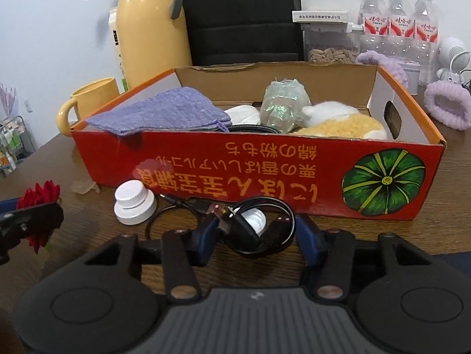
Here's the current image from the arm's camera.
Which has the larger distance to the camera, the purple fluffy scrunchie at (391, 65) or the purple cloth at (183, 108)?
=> purple fluffy scrunchie
